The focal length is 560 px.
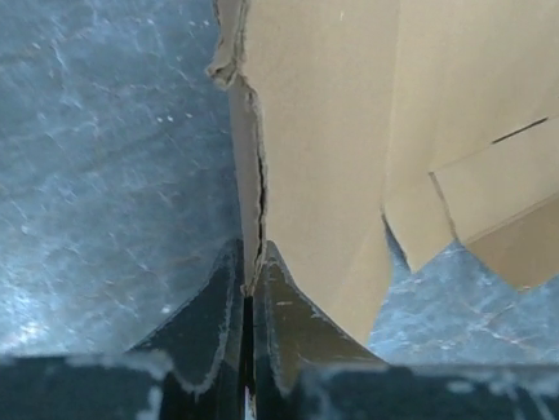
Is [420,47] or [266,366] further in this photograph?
[420,47]

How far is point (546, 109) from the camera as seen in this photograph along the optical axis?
0.46m

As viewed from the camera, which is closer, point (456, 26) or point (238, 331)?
point (238, 331)

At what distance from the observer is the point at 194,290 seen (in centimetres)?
38.6

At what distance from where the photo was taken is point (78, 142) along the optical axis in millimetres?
371

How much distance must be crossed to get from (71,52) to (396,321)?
30.5 cm

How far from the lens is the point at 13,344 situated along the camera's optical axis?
1.151ft

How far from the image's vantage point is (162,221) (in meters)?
0.38

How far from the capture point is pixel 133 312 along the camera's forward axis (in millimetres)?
373

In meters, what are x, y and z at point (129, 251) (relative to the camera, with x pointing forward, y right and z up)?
(0.375, -0.102, -0.028)

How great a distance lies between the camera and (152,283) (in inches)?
14.88

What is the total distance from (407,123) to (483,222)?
12.0 centimetres

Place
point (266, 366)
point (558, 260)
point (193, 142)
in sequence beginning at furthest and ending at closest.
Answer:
point (558, 260), point (193, 142), point (266, 366)

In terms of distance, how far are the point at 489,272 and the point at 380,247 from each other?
3.93 inches

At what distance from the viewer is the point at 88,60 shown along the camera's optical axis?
0.38 meters

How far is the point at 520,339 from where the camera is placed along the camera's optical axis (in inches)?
17.93

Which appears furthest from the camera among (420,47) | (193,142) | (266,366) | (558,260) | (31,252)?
(558,260)

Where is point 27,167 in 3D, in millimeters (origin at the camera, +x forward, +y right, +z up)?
(360, -167, 28)

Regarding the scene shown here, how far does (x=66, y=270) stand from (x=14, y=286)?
33 mm

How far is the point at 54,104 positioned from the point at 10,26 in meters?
0.06

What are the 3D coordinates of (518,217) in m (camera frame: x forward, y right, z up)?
(0.452, 0.190, -0.006)

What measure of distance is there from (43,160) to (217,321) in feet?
1.03

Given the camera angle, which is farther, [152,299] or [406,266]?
[406,266]
